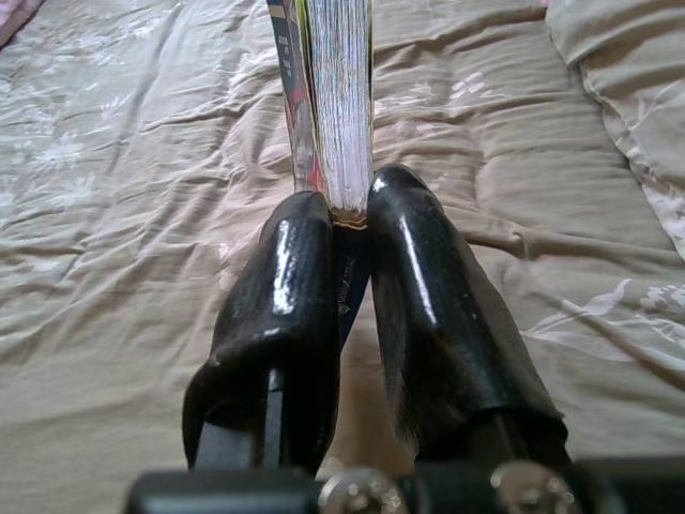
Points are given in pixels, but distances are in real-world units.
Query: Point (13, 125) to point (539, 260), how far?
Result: Around 760 millimeters, point to point.
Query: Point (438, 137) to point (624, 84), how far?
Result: Around 172 millimeters, point to point.
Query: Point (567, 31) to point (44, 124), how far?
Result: Around 715 millimeters, point to point.
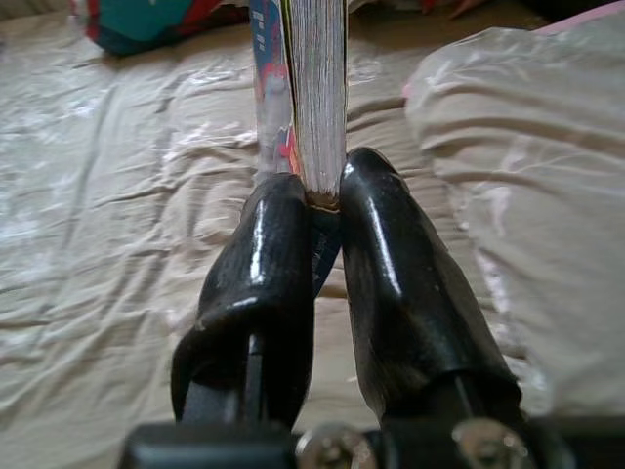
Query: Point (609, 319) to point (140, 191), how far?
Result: Around 630 millimeters, point to point.
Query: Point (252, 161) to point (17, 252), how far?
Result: Around 385 millimeters, point to point.
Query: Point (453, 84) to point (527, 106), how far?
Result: Around 106 millimeters, point to point.
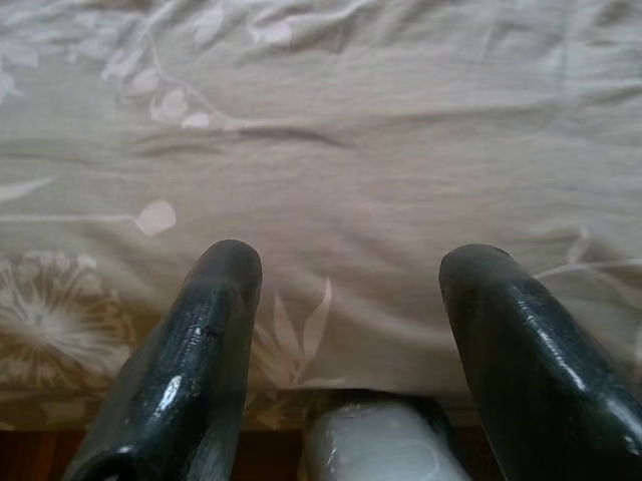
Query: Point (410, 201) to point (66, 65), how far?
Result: Around 232 millimeters, point to point.
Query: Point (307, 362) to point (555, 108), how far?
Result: Around 213 millimeters, point to point.
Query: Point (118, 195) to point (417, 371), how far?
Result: Around 188 millimeters, point to point.
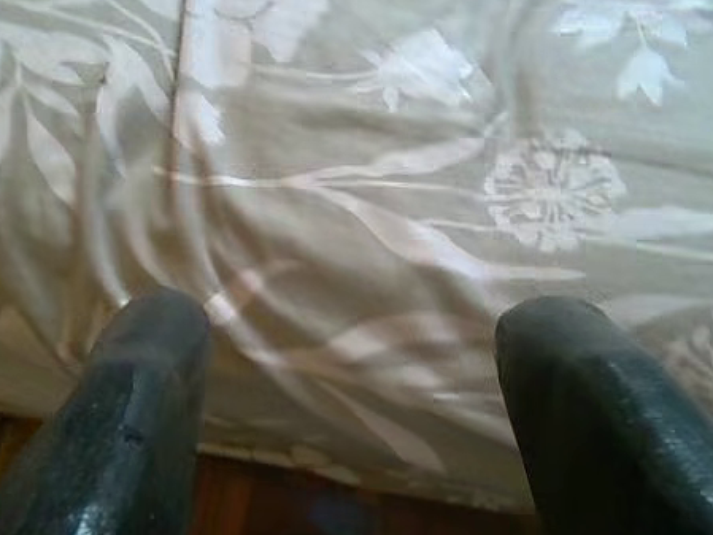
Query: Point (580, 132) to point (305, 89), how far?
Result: Around 128 millimeters, point to point.
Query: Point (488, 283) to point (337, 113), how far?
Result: Around 101 millimeters, point to point.
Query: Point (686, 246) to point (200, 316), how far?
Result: Around 256 millimeters, point to point.
